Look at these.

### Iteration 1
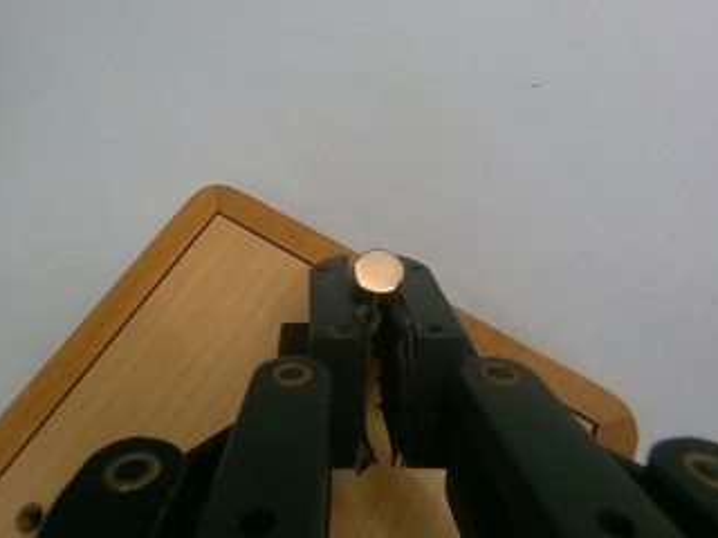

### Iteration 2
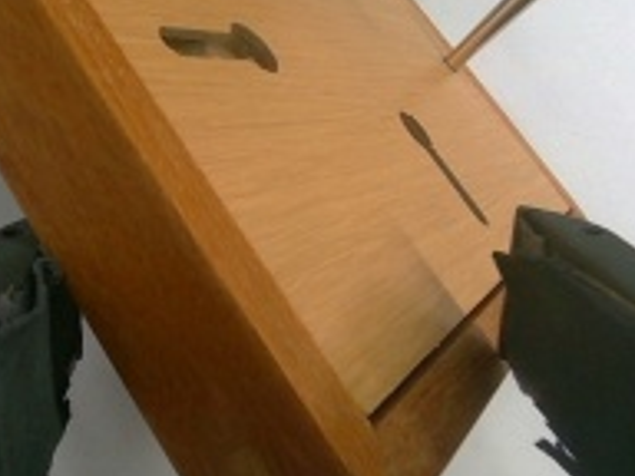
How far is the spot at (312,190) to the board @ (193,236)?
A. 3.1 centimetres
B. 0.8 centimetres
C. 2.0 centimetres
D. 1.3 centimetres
A
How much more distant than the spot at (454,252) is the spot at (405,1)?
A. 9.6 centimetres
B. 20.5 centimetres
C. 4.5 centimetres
A
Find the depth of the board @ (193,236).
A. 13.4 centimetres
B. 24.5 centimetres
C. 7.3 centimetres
C
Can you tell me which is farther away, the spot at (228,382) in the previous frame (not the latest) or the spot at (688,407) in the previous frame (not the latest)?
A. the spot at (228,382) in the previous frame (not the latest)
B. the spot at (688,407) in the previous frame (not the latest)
B
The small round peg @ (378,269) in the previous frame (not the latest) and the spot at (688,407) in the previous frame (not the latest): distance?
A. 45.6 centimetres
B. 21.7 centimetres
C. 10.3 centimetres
C
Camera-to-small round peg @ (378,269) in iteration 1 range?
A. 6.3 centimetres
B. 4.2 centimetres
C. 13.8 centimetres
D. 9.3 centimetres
D
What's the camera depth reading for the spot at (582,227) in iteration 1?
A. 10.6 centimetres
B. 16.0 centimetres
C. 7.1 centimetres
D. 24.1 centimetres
B
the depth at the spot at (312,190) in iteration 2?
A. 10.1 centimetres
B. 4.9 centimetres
A
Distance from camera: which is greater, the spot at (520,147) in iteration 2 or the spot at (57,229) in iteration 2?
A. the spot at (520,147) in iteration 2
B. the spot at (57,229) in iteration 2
A
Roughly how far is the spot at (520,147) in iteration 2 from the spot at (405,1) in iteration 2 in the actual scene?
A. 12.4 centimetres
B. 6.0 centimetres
B
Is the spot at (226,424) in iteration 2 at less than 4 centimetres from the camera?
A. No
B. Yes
A
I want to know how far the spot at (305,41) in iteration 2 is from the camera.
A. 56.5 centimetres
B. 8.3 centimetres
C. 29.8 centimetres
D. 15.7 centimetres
D
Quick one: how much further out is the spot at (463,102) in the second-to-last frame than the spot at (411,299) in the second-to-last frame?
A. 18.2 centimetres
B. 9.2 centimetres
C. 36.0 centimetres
B
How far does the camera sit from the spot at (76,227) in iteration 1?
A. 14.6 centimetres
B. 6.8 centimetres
A
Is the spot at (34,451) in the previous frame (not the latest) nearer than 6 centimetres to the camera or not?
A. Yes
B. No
B
